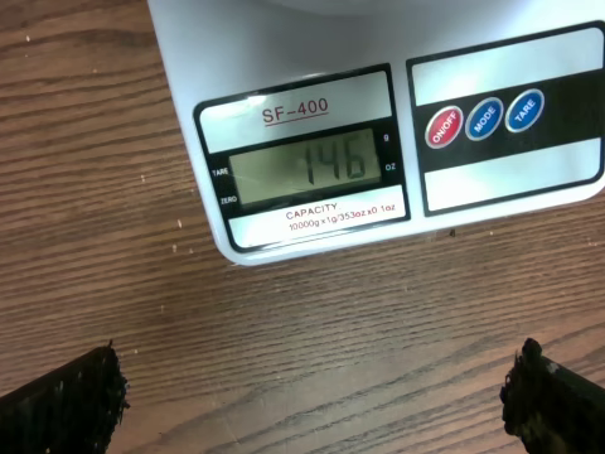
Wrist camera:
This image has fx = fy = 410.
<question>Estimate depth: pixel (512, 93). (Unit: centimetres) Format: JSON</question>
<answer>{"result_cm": 14}</answer>
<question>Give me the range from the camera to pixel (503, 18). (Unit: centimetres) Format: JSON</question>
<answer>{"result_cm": 13}</answer>
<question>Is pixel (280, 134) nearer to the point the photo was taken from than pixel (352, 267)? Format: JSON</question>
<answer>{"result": true}</answer>
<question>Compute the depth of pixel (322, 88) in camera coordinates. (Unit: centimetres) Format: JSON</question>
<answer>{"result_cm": 14}</answer>
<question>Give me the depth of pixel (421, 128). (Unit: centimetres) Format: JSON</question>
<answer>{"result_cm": 14}</answer>
